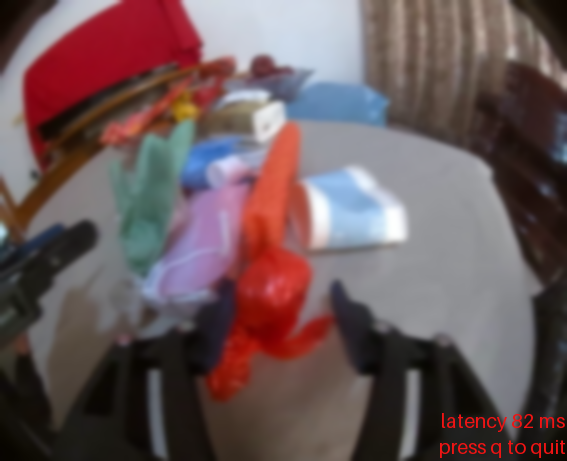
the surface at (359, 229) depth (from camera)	141 millimeters
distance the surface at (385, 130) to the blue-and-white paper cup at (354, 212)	275 millimeters
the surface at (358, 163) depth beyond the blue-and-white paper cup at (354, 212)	111 millimeters
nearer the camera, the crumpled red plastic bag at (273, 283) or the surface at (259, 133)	The crumpled red plastic bag at (273, 283)
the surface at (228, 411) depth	92 millimeters
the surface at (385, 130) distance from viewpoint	320 millimeters
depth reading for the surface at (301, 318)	131 millimeters
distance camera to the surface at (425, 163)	241 millimeters
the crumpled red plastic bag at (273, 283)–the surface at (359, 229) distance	76 millimeters
